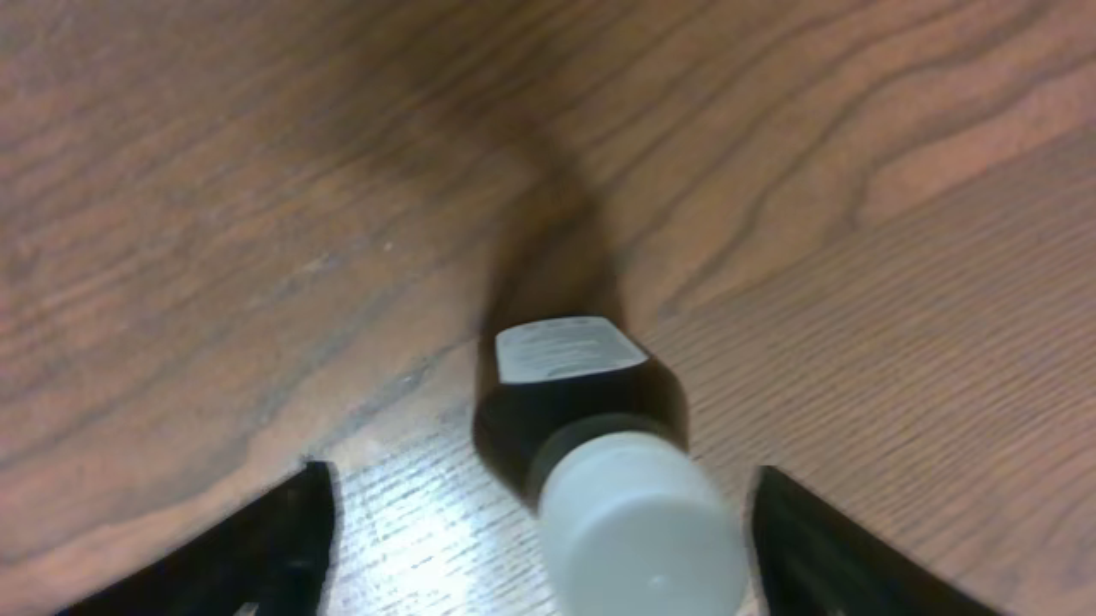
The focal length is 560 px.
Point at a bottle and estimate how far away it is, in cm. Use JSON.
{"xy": [579, 426], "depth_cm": 9.8}
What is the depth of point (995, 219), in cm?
19.4
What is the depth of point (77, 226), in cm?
16.4
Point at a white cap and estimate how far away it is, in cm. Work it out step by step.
Pixel: (641, 533)
Opposite edges: (542, 524), (737, 524)
Size in the image = 737 - 542 = 195 px
Real size: about 2.9 cm
Depth = focal length * real size / size in the image = 560 * 2.9 / 195 = 8.3 cm
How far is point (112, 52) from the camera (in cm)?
15.7
